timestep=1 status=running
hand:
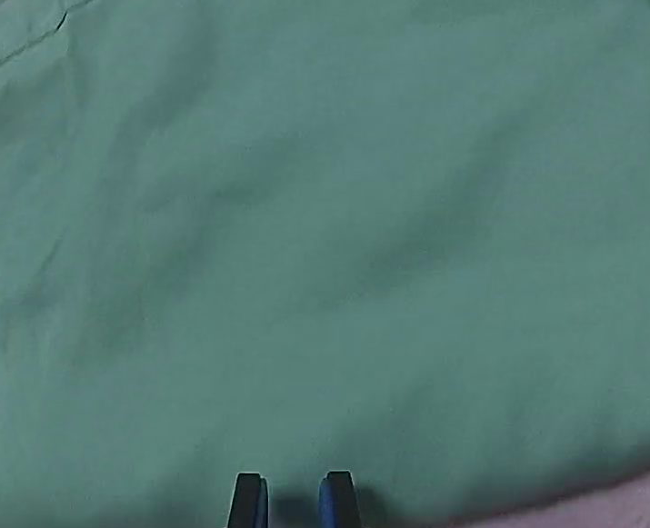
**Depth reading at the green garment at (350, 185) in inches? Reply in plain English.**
Depth: 6.2 inches.

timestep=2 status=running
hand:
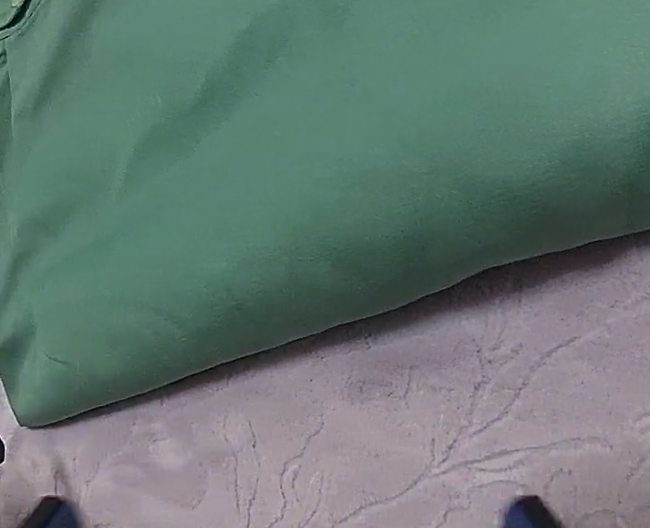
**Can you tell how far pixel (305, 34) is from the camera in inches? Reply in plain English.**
6.1 inches, roughly.

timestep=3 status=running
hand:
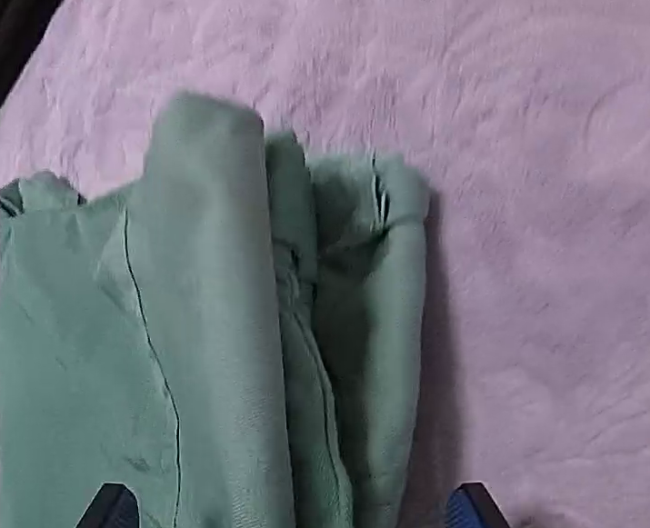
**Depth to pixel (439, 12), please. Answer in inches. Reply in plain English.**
Roughly 6.0 inches.

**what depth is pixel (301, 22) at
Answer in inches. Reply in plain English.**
Maybe 7.5 inches.

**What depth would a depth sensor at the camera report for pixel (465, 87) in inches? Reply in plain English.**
About 5.7 inches from the camera.

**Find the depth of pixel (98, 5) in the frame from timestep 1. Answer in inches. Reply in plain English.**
Around 8.2 inches.

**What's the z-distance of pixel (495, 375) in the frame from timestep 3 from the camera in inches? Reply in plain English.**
Estimated at 5.1 inches.

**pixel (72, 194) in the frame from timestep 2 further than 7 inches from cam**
Yep

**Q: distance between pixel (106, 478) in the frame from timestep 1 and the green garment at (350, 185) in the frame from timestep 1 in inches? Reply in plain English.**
Roughly 4.6 inches.

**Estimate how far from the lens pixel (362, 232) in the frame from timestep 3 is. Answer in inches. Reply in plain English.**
I'd estimate 5.9 inches.

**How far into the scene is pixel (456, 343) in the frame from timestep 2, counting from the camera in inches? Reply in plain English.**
6.0 inches, roughly.

